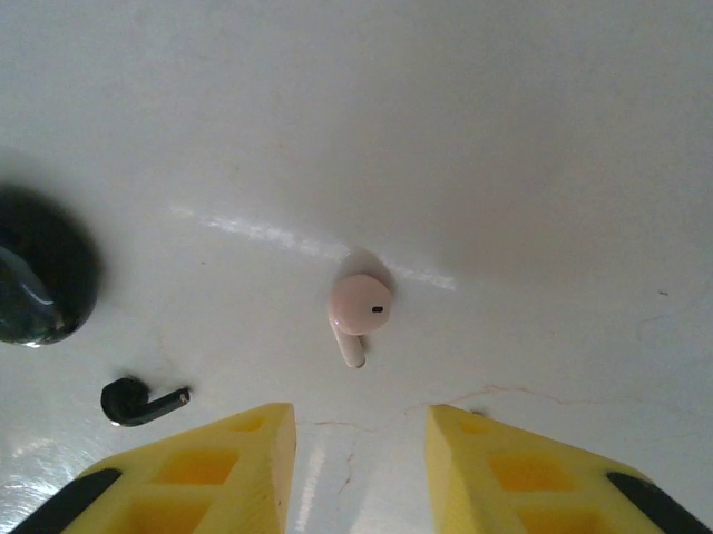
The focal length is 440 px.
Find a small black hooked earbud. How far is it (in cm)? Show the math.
Location: (127, 406)
Opposite edges: (101, 402), (187, 402)
Span in pixels = 187 - 101 = 86 px
Real span: about 3.2 cm
Distance = focal length * real span / span in pixels = 440 * 3.2 / 86 = 16.4 cm
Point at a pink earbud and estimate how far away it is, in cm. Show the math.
Location: (360, 300)
Opposite edges: (329, 305), (374, 329)
Span in pixels = sqrt((374 - 329)^2 + (329 - 305)^2) = 51 px
Real span: about 1.4 cm
Distance = focal length * real span / span in pixels = 440 * 1.4 / 51 = 12.1 cm
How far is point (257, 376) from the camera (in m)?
0.147
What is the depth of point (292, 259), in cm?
11.8
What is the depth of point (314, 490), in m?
0.179
